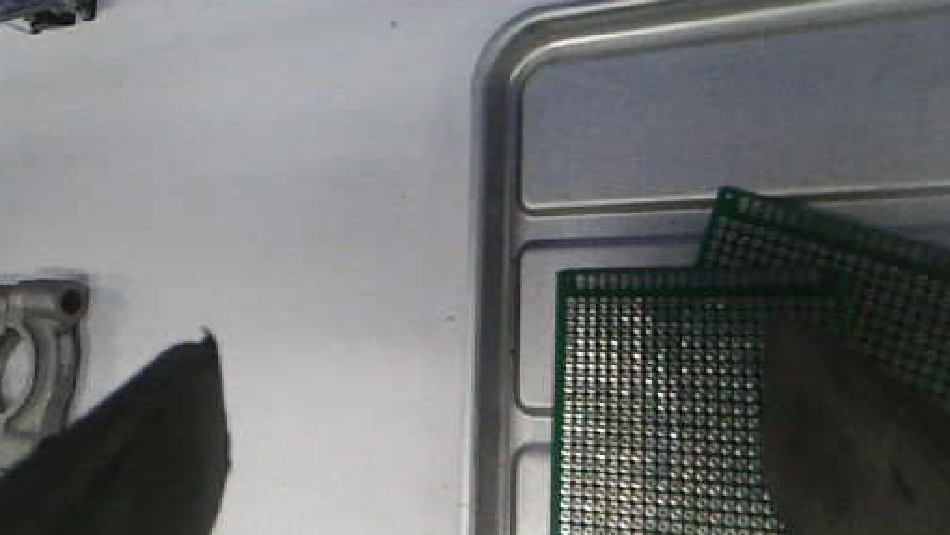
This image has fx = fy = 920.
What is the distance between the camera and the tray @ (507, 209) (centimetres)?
21.9
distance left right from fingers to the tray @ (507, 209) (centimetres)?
right: 0.4
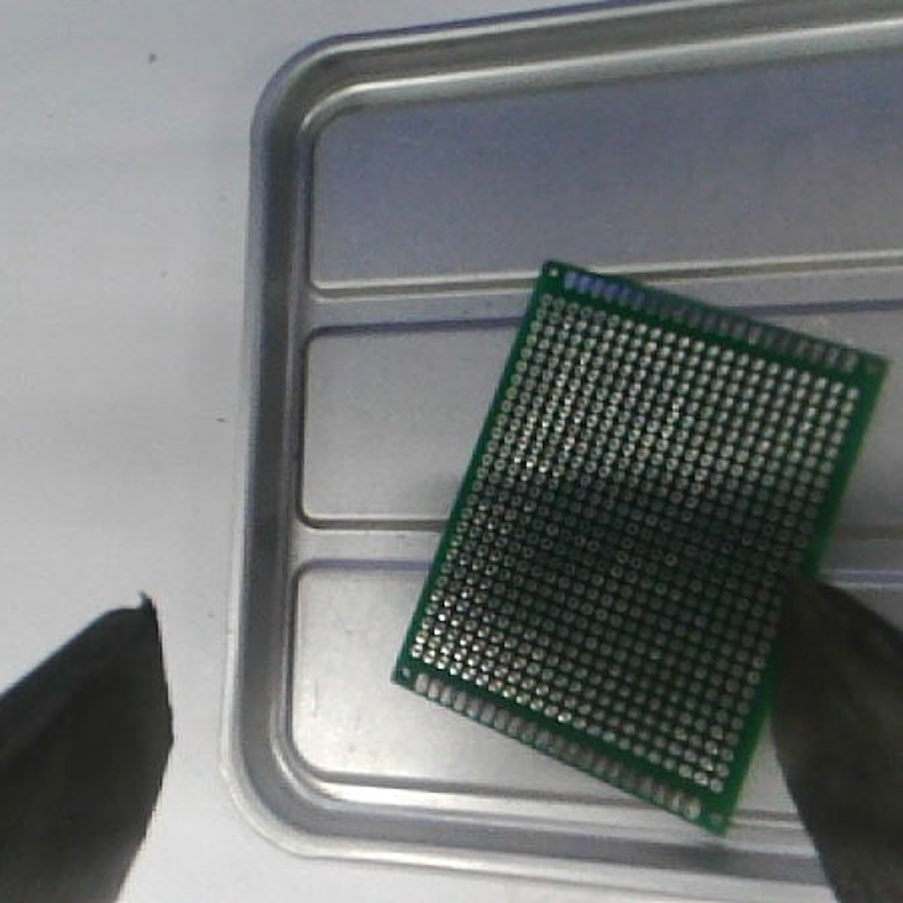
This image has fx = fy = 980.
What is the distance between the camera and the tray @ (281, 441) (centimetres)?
18.9
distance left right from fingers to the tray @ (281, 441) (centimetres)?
left: 3.6
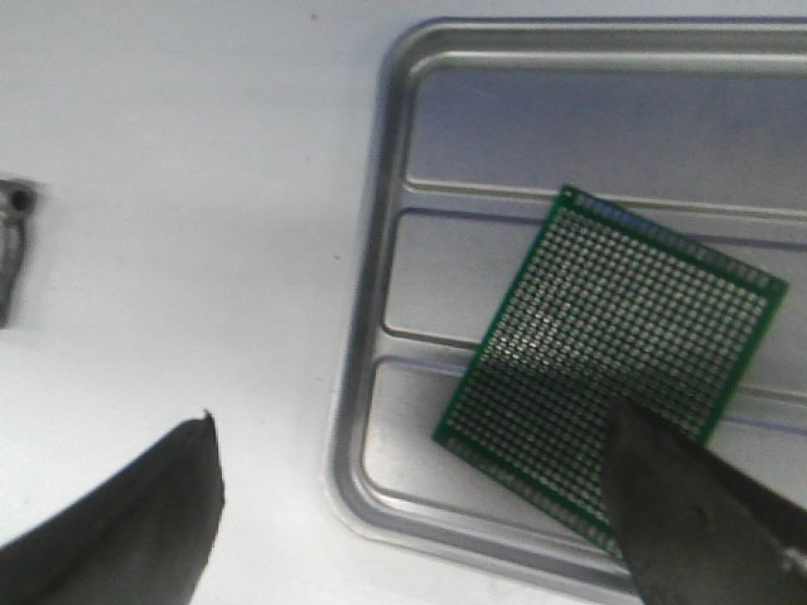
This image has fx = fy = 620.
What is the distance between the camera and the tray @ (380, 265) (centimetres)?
18.7
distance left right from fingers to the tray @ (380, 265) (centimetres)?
left: 1.0
